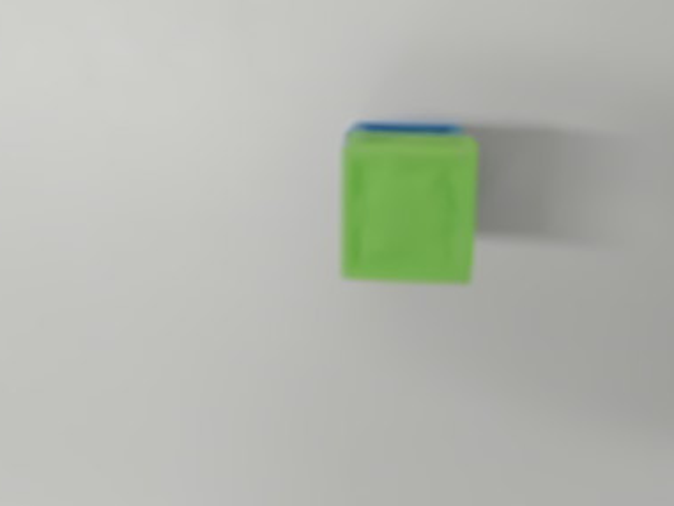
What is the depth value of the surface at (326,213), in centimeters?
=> 47.1 cm
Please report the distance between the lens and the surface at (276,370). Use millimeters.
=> 492 mm
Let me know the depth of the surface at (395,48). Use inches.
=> 17.7 in
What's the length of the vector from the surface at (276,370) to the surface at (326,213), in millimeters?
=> 92 mm
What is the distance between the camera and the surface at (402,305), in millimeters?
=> 478 mm
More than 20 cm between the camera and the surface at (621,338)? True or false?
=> true
